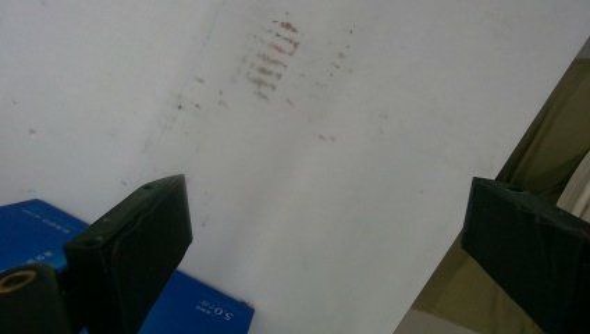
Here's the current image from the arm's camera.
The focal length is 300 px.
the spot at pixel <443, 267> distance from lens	39.0 cm
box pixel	<201, 306>
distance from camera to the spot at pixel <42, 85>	28.7 cm
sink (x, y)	Sink not visible
